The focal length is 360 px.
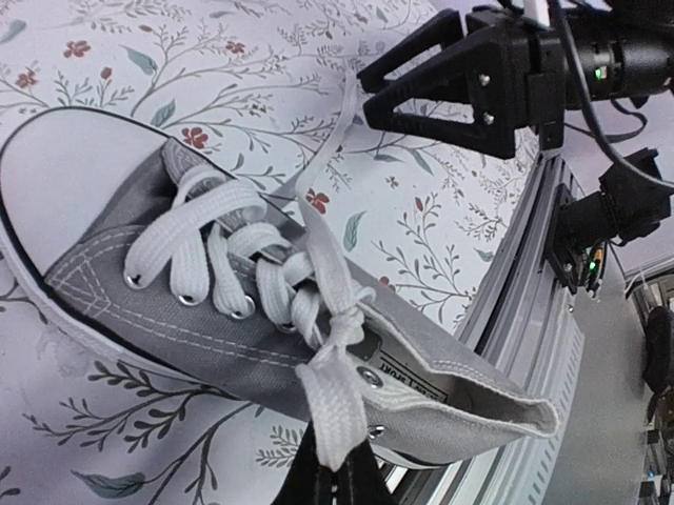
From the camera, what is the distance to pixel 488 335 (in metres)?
0.239

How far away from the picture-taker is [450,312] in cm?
22.4

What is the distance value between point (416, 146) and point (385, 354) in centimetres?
19.9

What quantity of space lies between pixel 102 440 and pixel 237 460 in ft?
0.180

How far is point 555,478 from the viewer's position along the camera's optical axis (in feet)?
0.744

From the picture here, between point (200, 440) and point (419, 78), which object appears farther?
point (419, 78)

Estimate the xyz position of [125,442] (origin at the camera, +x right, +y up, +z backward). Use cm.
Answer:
(-7.8, -7.3, -10.6)

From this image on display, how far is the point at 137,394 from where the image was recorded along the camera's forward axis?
0.116 m

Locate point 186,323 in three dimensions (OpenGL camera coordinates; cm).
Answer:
(-4.3, -2.2, -9.8)

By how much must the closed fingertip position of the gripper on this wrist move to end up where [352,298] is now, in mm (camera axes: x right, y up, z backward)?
(5, 38, -5)

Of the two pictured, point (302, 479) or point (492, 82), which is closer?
point (302, 479)

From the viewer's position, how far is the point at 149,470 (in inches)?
4.17

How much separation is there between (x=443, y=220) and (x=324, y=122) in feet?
0.364

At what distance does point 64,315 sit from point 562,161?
0.681 m

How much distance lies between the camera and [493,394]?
0.442 ft

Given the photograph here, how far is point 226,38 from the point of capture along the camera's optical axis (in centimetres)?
20.9

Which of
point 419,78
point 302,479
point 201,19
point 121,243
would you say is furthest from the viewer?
point 201,19

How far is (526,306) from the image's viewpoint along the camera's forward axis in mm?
281

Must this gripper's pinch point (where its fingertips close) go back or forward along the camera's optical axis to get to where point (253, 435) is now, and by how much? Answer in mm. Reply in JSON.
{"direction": "forward", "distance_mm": 40}

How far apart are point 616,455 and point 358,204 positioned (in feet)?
1.560

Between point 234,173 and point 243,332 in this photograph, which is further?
point 234,173

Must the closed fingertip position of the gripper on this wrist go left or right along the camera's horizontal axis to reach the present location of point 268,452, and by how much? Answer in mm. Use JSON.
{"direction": "left", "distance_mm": 28}

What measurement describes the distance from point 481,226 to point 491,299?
64mm

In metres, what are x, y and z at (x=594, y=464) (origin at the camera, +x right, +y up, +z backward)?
(0.287, -0.239, -0.273)

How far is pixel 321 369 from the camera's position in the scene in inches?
3.45

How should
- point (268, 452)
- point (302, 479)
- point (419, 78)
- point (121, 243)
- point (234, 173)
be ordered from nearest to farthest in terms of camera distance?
point (302, 479) → point (121, 243) → point (268, 452) → point (419, 78) → point (234, 173)

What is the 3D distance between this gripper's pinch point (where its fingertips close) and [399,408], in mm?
23
